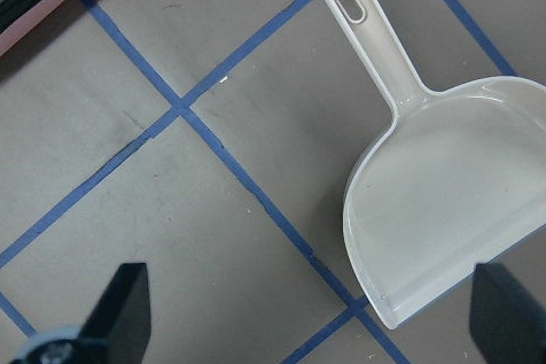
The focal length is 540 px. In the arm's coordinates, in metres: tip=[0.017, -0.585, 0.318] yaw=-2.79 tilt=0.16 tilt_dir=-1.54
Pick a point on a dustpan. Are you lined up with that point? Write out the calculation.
Dustpan: at (477, 161)
Where the gripper would land: (275, 179)
Error right in the picture ~ 0.176 m
Error up in the picture ~ 0.013 m
Picture right, in the arm's axes = (cos(yaw), sin(yaw)) = (cos(-2.79), sin(-2.79)) = (-0.939, -0.344)
Picture up, in the arm's axes = (-sin(yaw), cos(yaw)) = (0.344, -0.939)
Move = error right * picture right + error up * picture up = 0.176 * (-0.939, -0.344) + 0.013 * (0.344, -0.939) = (-0.161, -0.073) m
New position = tip + move = (0.017, -0.585) + (-0.161, -0.073) = (-0.144, -0.658) m
Distance to move = sqrt((-0.161)**2 + (-0.073)**2) = 0.177 m
Lined up (within 0.02 m)? 0.177 >= 0.02, so no
